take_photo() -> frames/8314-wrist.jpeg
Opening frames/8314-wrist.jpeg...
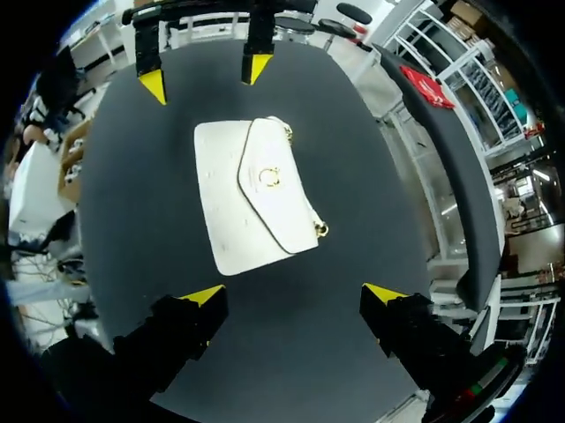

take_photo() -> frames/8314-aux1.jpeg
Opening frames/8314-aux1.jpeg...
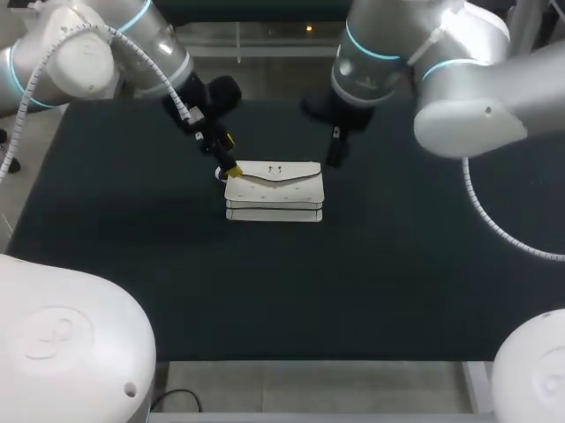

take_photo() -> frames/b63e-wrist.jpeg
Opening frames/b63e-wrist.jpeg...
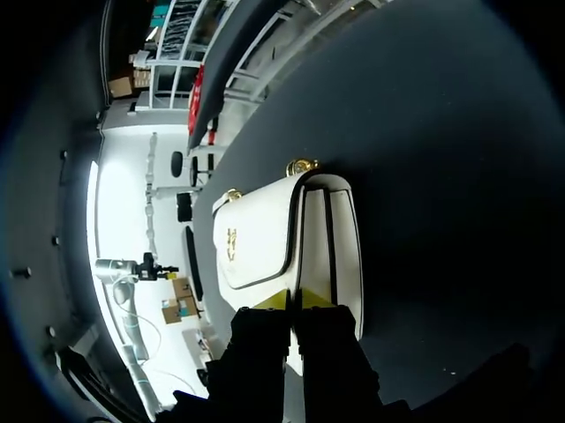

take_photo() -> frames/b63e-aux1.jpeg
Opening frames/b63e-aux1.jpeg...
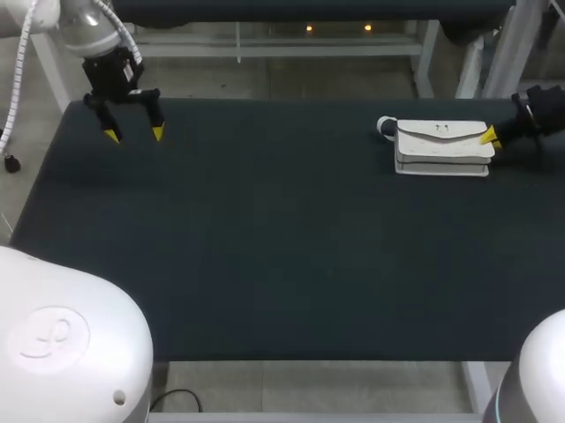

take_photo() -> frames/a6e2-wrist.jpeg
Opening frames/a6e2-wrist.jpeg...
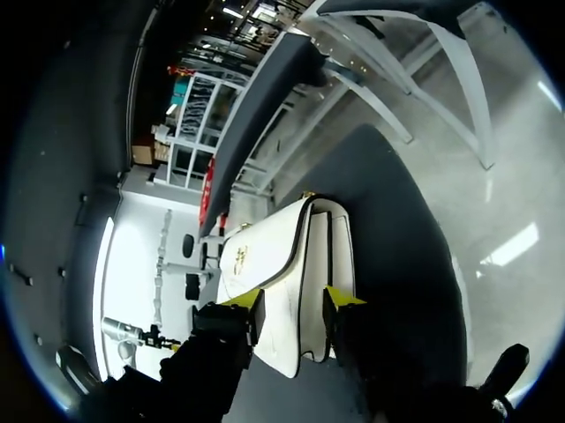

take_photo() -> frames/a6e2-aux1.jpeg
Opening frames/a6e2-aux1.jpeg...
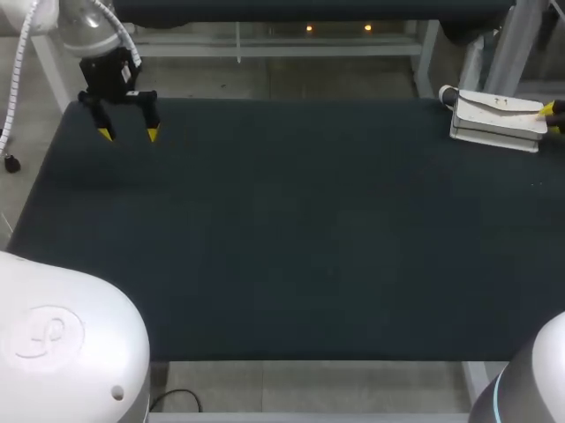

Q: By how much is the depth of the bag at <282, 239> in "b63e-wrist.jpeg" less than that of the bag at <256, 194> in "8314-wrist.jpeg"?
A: 92 millimeters
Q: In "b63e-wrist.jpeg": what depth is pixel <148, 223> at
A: 1817 millimeters
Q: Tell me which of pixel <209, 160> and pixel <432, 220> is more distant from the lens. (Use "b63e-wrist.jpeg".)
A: Pixel <209, 160>
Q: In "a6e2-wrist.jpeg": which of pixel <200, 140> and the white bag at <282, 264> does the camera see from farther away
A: Pixel <200, 140>
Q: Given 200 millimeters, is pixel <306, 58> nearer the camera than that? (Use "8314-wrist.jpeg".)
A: No
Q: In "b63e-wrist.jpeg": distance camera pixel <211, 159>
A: 3361 millimeters
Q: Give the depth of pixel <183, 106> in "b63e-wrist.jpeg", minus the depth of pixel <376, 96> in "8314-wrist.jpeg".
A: 1073 millimeters
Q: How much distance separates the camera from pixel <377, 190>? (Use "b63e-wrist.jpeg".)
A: 119 millimeters
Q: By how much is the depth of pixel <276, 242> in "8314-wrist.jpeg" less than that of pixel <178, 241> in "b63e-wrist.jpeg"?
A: 2603 millimeters
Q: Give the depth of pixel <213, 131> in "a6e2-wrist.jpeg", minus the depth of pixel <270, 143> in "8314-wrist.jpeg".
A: 2604 millimeters
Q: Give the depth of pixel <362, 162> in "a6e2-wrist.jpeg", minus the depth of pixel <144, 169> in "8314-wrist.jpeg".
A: -70 millimeters
